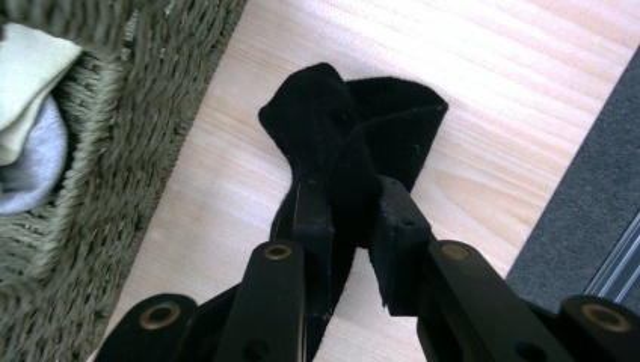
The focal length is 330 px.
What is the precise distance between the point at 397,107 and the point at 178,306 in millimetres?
109

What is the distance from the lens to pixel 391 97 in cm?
13.7

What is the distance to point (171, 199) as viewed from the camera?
0.181 m

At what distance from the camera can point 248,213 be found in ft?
0.587

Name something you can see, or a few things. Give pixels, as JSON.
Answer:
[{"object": "black cloth", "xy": [355, 142]}]

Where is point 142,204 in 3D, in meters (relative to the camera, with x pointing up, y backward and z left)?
(-0.012, -0.164, 0.089)

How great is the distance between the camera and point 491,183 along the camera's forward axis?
0.168 m

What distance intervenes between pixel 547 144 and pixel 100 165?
199mm

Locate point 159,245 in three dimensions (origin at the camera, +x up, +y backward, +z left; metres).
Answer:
(-0.037, -0.185, 0.091)

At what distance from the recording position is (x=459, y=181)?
0.553 feet

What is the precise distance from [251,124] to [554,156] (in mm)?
155

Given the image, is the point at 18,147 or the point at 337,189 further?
the point at 18,147

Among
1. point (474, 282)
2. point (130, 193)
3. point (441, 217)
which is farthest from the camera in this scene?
point (441, 217)

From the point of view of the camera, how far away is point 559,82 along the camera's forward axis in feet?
0.521

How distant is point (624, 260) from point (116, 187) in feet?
3.709

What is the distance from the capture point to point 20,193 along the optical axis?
6.38 inches

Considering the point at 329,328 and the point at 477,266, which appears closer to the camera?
the point at 477,266

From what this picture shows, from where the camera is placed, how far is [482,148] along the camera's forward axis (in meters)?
0.166
